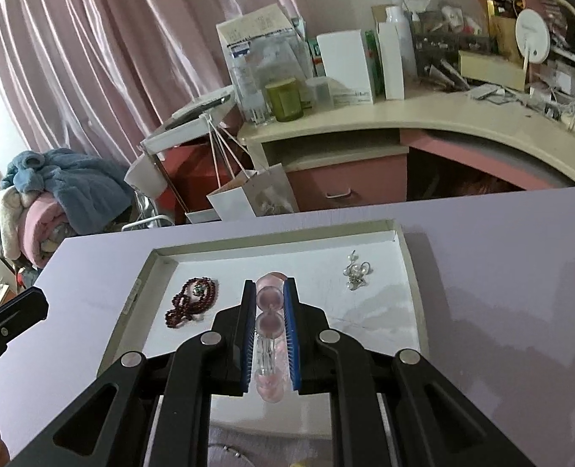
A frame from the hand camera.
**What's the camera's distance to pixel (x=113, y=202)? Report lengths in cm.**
Pixel (x=113, y=202) sits about 93 centimetres away.

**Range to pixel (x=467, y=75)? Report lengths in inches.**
20 inches.

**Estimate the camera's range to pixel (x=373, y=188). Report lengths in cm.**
66 centimetres.

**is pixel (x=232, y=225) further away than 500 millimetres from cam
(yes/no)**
No.

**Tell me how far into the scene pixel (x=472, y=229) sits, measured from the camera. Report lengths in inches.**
I'd say 9 inches.

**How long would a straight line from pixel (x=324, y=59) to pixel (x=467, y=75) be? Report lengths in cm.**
My estimate is 42 centimetres.

